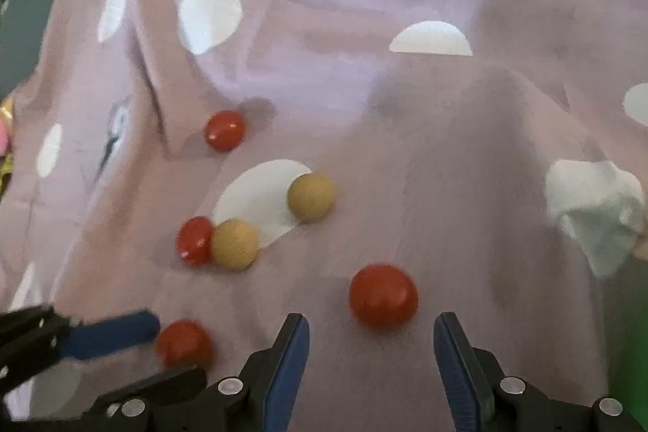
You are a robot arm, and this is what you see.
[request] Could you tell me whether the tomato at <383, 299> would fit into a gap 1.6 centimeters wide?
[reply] no
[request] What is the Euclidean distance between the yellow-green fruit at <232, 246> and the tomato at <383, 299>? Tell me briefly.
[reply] The straight-line distance between the yellow-green fruit at <232, 246> and the tomato at <383, 299> is 8.3 centimeters.
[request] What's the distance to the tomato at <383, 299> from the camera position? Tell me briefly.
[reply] The camera sees the tomato at <383, 299> at a depth of 13.5 centimeters.
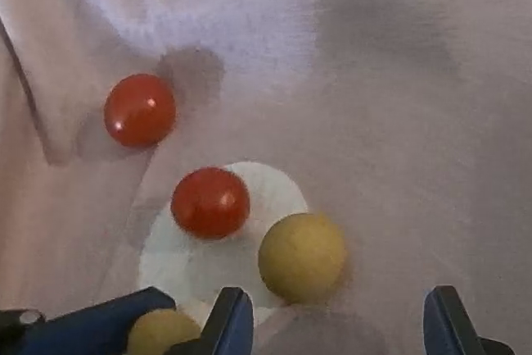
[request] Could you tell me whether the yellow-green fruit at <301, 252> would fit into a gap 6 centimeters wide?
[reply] yes
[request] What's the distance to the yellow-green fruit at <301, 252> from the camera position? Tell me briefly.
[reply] The camera sees the yellow-green fruit at <301, 252> at a depth of 13.6 centimeters.
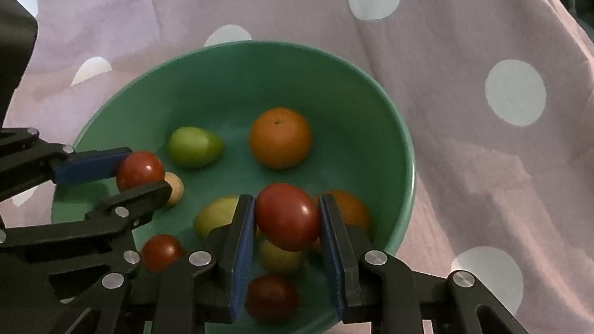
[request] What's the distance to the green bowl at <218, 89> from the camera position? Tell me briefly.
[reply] The camera sees the green bowl at <218, 89> at a depth of 23.1 centimeters.
